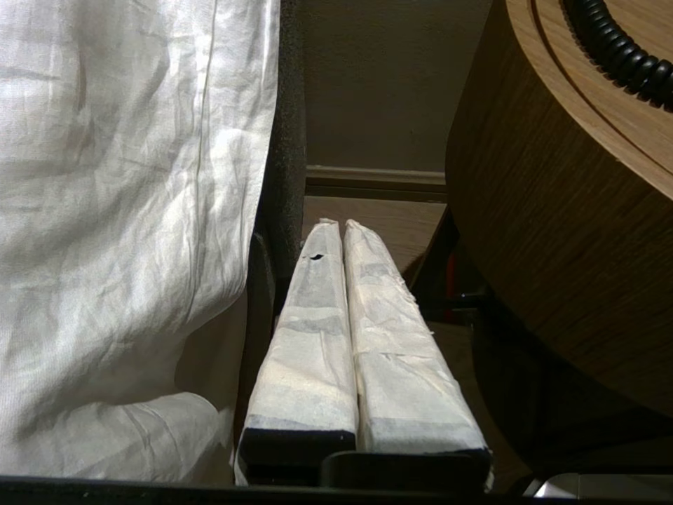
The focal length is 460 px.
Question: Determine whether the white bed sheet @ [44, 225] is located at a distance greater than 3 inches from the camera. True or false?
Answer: true

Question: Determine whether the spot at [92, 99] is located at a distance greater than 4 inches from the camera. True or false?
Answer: true

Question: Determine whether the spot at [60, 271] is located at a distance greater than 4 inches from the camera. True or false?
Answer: true

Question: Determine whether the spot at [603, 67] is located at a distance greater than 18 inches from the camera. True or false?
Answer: false

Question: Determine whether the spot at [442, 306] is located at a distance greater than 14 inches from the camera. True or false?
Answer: true

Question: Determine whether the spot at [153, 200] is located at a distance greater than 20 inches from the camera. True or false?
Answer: false

